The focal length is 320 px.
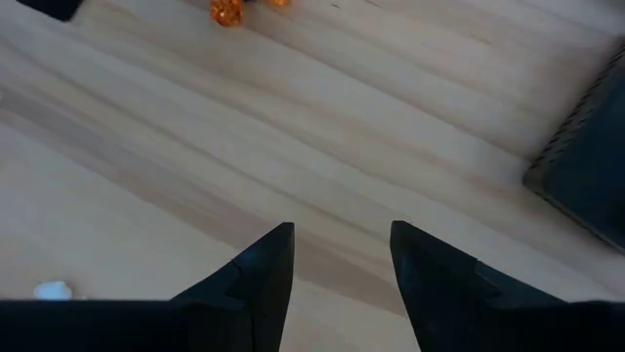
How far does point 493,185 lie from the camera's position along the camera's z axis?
0.698 ft

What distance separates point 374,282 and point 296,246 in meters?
0.058

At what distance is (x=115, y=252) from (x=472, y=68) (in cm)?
28.4

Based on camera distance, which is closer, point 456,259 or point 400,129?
point 456,259

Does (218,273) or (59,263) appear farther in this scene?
(59,263)

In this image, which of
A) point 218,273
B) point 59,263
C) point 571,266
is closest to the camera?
point 218,273

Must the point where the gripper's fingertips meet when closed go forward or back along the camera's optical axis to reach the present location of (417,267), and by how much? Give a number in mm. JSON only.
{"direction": "back", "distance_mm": 24}

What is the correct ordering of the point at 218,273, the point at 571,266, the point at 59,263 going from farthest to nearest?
the point at 59,263 > the point at 571,266 > the point at 218,273

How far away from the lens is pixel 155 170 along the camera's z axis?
0.750 ft

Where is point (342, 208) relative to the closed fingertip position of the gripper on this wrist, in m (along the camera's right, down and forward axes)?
(0.008, 0.002, 0.110)

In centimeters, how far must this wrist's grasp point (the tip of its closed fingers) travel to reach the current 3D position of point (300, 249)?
11.7

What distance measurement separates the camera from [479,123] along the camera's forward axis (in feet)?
0.705

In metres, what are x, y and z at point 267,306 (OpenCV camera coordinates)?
(-0.010, 0.028, 0.068)

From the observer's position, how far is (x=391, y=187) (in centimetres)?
21.7

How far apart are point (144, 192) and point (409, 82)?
8.05 inches

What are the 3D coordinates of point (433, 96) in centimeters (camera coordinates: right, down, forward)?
(8.1, -5.6, 21.8)

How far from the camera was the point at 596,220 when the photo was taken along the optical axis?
163 mm

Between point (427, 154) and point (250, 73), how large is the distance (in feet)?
0.447

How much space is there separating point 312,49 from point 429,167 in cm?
11.6

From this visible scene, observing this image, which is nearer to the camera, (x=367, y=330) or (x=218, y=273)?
(x=218, y=273)

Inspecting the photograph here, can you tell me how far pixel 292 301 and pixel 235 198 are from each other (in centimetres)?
8.2

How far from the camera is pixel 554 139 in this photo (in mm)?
200

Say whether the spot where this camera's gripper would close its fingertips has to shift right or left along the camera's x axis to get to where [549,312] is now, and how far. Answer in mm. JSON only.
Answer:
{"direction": "right", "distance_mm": 23}

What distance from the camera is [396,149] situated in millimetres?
218

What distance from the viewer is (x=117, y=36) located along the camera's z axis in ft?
0.769

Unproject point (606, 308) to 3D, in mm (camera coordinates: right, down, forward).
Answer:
(34, 15, 37)

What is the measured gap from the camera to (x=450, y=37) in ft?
0.716
